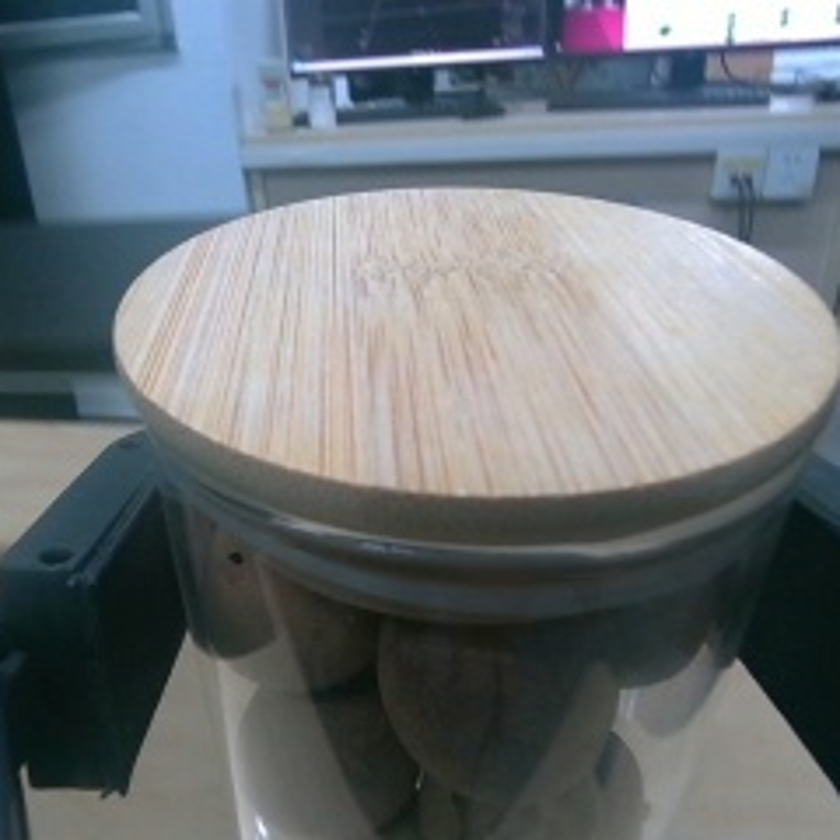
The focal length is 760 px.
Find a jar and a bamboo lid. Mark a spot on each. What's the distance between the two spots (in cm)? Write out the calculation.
Jar: pixel (481, 390), depth ≈ 6.0 cm
Bamboo lid: pixel (435, 365), depth ≈ 6.4 cm
Gap across the image ≈ 0.4 cm
Depth gap = 6.4 - 6.0 = 0.4 cm
Straight-line distance = √(gap across the image² + depth gap²) = √(0.4² + 0.4²) = 0.6 cm
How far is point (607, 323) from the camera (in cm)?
7.0
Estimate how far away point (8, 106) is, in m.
1.337
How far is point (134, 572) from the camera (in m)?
0.075
